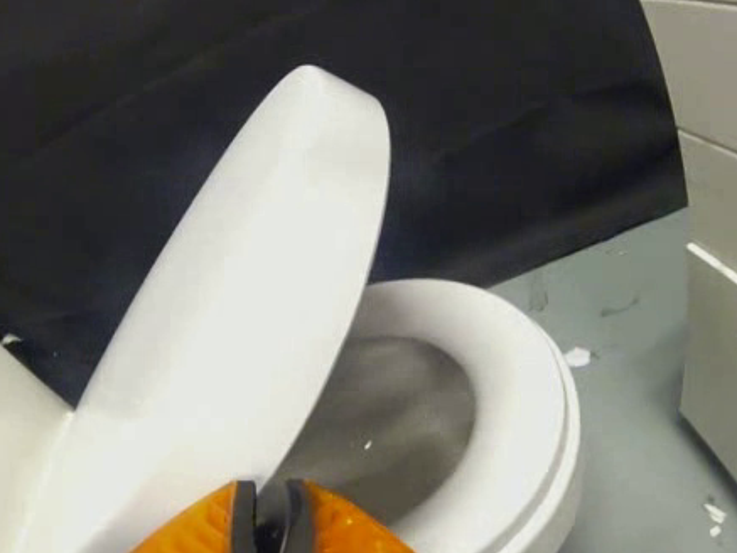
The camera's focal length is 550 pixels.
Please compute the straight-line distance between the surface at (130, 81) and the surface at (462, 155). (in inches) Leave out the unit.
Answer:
24.0
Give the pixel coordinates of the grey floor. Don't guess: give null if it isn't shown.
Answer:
(640, 479)
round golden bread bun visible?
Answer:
No.
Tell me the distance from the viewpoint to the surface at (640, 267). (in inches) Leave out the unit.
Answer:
35.9
